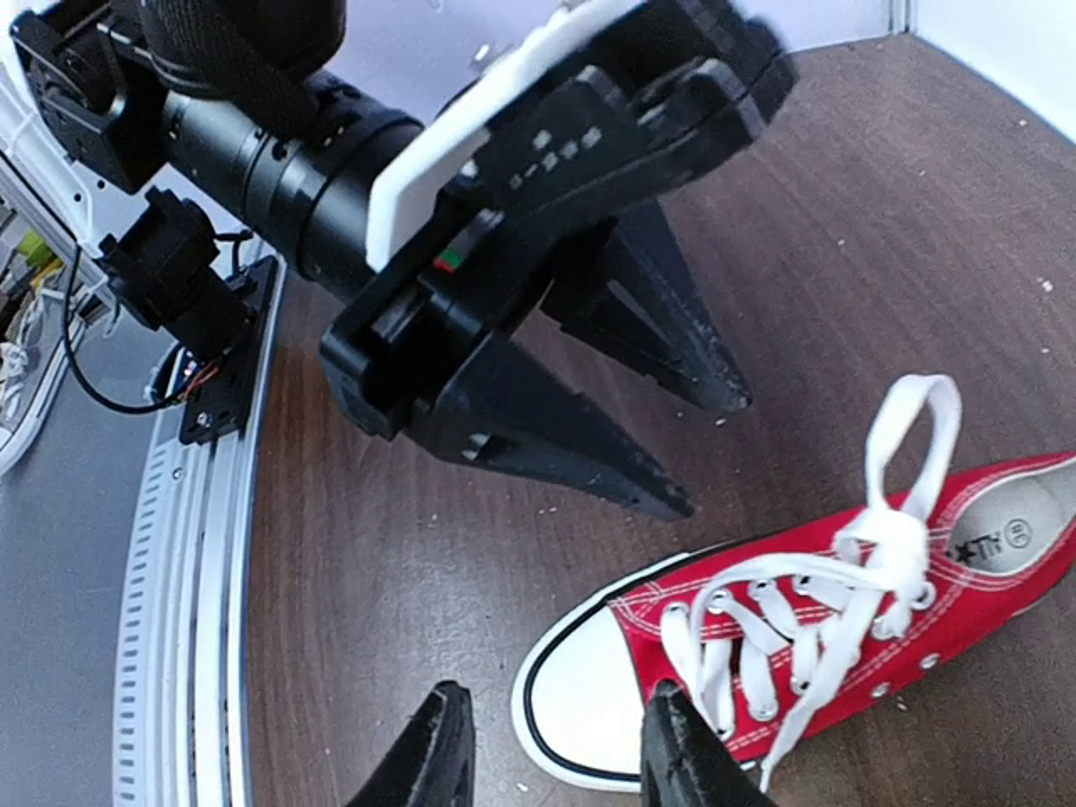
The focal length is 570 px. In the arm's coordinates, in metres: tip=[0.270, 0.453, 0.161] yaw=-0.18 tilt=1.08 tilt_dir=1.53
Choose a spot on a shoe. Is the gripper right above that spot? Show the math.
Shoe: at (785, 631)
Going straight down, the gripper lands at: (631, 735)
Offset right in the picture ≈ 0.056 m
Offset up in the picture ≈ 0.027 m
Picture right, in the arm's axes = (cos(yaw), sin(yaw)) = (cos(-0.18), sin(-0.18)) = (0.984, -0.179)
Picture up, in the arm's axes = (-sin(yaw), cos(yaw)) = (0.179, 0.984)
Move = offset right × picture right + offset up × picture up = 0.056 × (0.984, -0.179) + 0.027 × (0.179, 0.984) = (0.060, 0.017) m
New position = tip + move = (0.270, 0.453) + (0.060, 0.017) = (0.330, 0.470) m
Length of the move = √(0.060² + 0.017²) = 0.062 m
Lined up (within 0.02 m)? 0.062 ≥ 0.02, so no
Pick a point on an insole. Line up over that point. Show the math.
Insole: at (1014, 522)
Going straight down, the gripper lands at: (631, 735)
Offset right in the picture ≈ 0.172 m
Offset up in the picture ≈ 0.055 m
Picture right, in the arm's axes = (cos(yaw), sin(yaw)) = (cos(-0.18), sin(-0.18)) = (0.984, -0.179)
Picture up, in the arm's axes = (-sin(yaw), cos(yaw)) = (0.179, 0.984)
Move = offset right × picture right + offset up × picture up = 0.172 × (0.984, -0.179) + 0.055 × (0.179, 0.984) = (0.179, 0.023) m
New position = tip + move = (0.270, 0.453) + (0.179, 0.023) = (0.449, 0.476) m
Length of the move = √(0.179² + 0.023²) = 0.180 m
Lined up already (within 0.02 m)? 0.180 ≥ 0.02, so no
